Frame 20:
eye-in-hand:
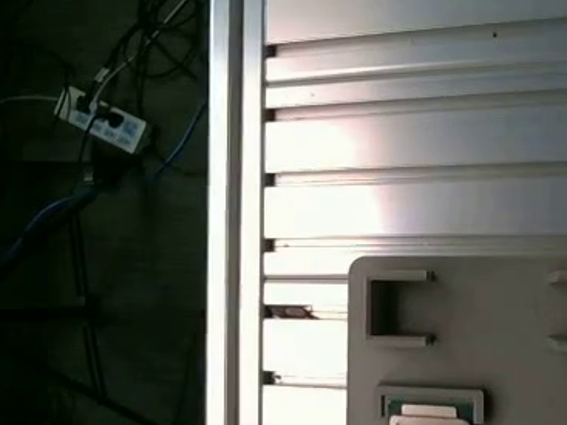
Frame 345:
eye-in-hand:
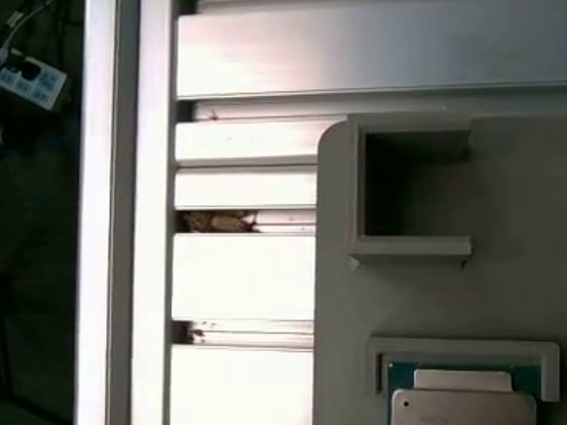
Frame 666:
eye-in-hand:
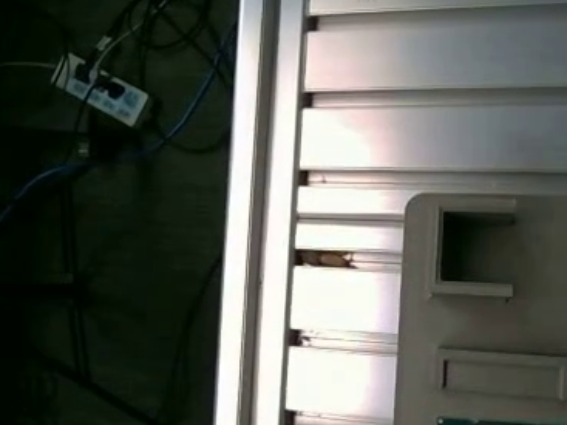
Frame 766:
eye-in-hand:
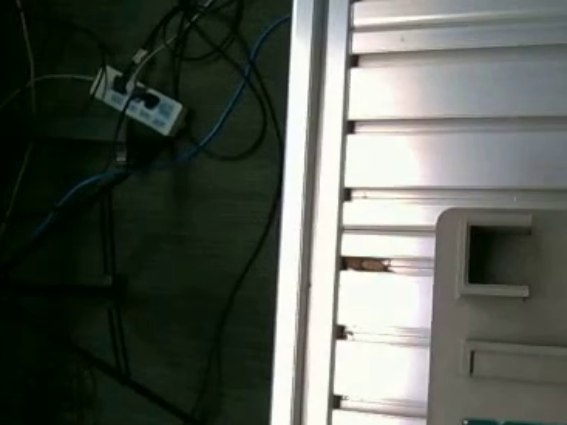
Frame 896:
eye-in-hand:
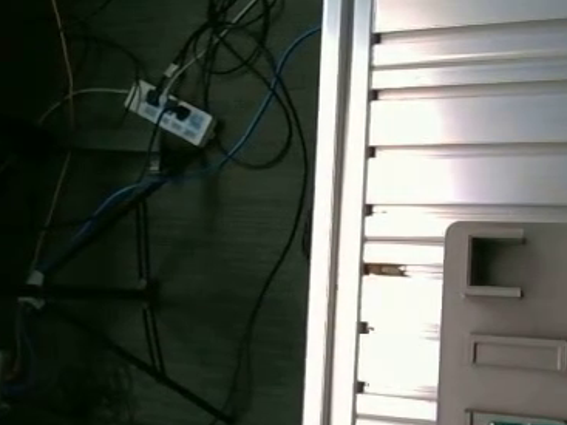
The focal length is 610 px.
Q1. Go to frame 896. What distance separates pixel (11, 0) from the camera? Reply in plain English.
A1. I'd estimate 1466 mm.

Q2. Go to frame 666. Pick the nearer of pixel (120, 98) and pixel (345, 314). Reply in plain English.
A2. It's pixel (345, 314).

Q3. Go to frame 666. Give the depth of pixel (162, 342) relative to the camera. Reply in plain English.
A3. 1061 mm from the camera.

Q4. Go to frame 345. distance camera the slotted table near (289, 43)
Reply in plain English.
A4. Estimated at 217 mm.

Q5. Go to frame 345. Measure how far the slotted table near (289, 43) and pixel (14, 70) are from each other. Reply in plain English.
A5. About 1036 mm apart.

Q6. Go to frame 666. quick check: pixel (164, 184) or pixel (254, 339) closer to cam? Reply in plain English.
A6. Going with pixel (254, 339).

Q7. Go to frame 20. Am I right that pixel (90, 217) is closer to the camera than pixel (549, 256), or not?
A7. No

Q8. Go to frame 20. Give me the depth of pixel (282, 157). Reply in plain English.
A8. Close to 364 mm.

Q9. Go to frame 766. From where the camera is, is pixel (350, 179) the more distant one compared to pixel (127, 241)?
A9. No

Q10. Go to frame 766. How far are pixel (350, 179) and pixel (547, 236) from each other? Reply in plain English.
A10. I'd say 108 mm.

